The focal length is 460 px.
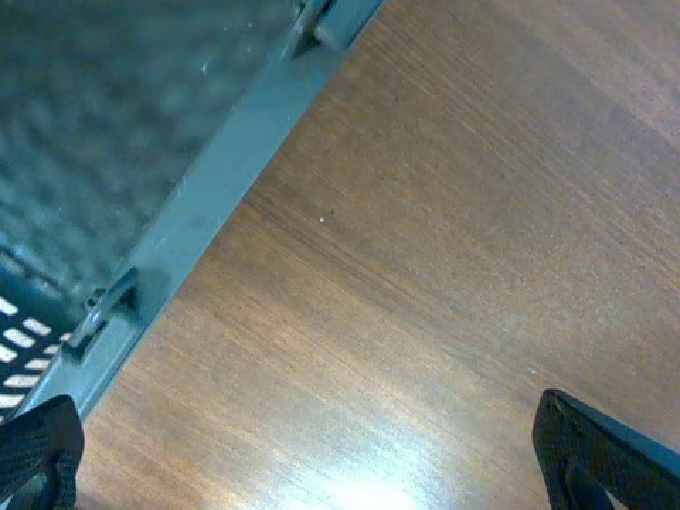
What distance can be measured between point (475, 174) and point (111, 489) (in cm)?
43.7

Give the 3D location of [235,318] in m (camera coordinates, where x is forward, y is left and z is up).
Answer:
(0.405, 0.093, -0.056)

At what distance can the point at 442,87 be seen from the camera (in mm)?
410

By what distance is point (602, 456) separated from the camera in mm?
77

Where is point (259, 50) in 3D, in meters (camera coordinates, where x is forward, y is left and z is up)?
(0.356, 0.063, 0.160)

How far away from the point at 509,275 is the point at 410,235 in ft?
0.332

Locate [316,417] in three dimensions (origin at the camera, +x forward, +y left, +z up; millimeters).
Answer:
(423, 22, -150)

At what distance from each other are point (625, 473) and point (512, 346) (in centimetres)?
39.1

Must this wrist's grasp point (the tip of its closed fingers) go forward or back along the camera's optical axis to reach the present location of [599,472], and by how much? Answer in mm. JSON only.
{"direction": "back", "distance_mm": 17}

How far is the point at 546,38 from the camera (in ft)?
1.372

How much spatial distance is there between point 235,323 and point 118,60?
0.234 meters

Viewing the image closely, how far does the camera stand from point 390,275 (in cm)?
41.9

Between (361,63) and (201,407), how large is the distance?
0.336 meters

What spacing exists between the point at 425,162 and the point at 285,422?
268 millimetres

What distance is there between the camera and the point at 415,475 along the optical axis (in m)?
0.441

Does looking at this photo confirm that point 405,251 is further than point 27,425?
Yes

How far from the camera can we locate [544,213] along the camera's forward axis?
0.433 m

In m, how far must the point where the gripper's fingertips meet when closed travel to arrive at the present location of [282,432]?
0.353

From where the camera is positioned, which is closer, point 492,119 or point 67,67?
point 67,67

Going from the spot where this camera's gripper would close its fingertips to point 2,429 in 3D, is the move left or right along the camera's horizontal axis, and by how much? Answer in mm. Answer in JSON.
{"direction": "left", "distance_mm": 49}

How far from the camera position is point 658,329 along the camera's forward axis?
45.9 centimetres

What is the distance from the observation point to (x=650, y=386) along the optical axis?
0.463m

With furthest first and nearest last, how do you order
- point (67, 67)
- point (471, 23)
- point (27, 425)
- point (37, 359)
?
point (471, 23)
point (67, 67)
point (37, 359)
point (27, 425)

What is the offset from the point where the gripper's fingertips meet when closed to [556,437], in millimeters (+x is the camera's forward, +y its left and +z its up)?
(-5, -48, -1)

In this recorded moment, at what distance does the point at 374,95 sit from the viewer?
0.403 m

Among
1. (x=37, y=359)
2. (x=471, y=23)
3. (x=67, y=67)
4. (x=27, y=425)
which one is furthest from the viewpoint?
(x=471, y=23)
